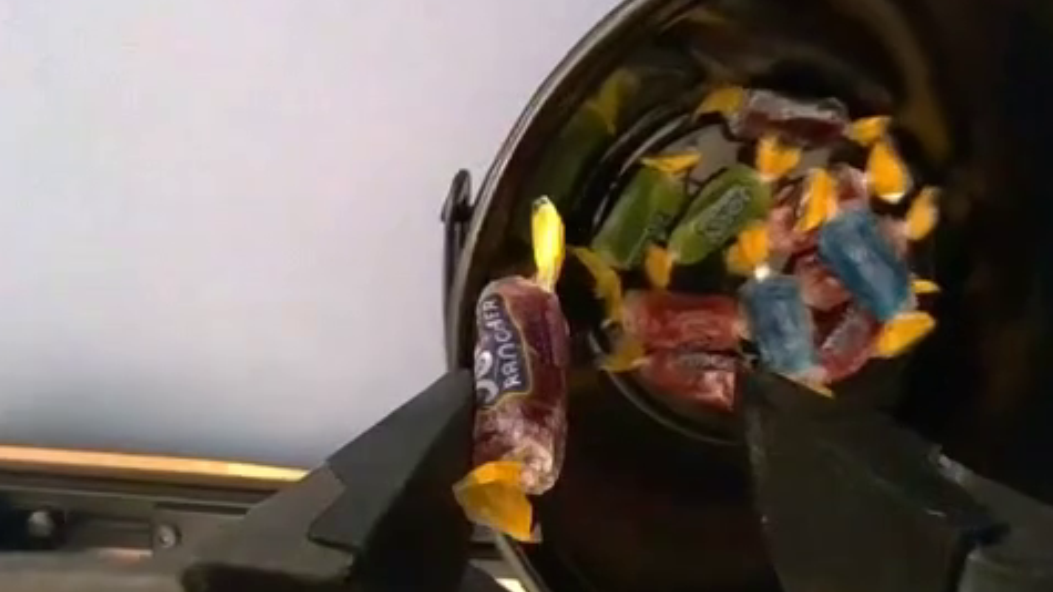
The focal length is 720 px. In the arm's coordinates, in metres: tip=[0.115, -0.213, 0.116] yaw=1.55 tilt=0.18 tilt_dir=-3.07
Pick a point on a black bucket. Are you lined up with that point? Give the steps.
Black bucket: pixel (1020, 43)
Going straight down, the gripper lands at: (576, 284)
Offset right in the picture ≈ 0.094 m
Offset up in the picture ≈ 0.062 m
Picture right, in the arm's axes = (cos(yaw), sin(yaw)) = (cos(1.55), sin(1.55)) = (0.021, 1.000)
Picture up, in the arm's axes = (-sin(yaw), cos(yaw)) = (-1.000, 0.021)
Move = offset right × picture right + offset up × picture up = 0.094 × (0.021, 1.000) + 0.062 × (-1.000, 0.021) = (-0.060, 0.095) m
New position = tip + move = (0.115, -0.213) + (-0.060, 0.095) = (0.055, -0.118) m
Length of the move = √((-0.060)² + 0.095²) = 0.112 m
Lined up (within 0.02 m)? 0.112 ≥ 0.02, so no
